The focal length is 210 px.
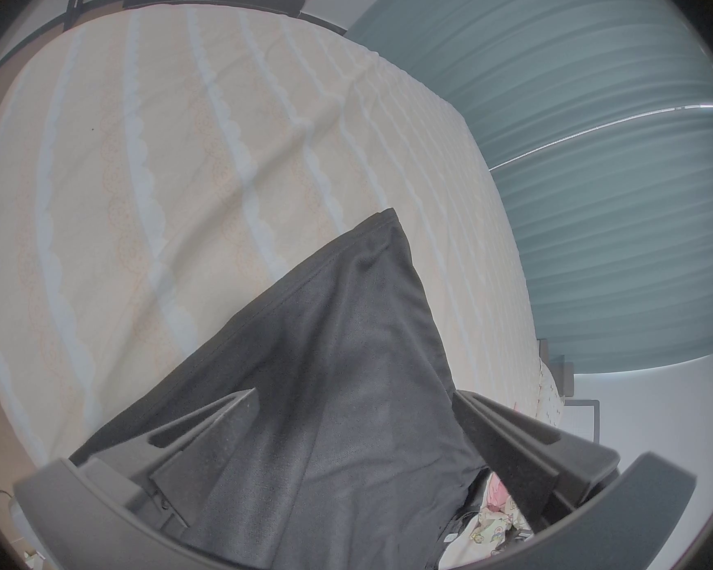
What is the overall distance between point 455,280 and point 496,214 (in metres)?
0.587

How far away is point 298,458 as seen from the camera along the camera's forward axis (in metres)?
0.124

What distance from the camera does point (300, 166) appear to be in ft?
0.577

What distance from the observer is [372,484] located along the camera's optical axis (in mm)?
158

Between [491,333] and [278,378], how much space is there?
0.461 meters

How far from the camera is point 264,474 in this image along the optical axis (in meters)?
0.107

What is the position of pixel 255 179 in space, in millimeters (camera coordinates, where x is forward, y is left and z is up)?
(146, 78, 83)

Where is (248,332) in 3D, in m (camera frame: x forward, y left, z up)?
(0.127, 0.071, -0.031)

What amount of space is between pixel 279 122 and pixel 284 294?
0.166m

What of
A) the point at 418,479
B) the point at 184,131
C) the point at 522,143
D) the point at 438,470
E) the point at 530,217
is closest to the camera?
the point at 184,131

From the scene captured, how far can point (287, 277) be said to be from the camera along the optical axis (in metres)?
0.154

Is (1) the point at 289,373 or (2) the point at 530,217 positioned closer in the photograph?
(1) the point at 289,373

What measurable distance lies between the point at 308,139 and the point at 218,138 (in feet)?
0.289

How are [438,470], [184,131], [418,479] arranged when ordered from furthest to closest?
[438,470] > [418,479] > [184,131]

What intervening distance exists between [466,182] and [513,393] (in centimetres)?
66.3

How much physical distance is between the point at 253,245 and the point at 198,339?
73 millimetres

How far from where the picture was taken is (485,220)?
54.8 cm

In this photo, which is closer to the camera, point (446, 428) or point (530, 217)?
point (446, 428)

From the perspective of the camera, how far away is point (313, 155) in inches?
7.36

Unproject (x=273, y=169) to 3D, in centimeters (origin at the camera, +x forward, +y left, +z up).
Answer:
(15.7, 6.9, 9.7)

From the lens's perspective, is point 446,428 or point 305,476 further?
point 446,428

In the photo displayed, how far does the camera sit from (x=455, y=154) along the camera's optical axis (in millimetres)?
512

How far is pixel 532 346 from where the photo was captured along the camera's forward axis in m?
0.872
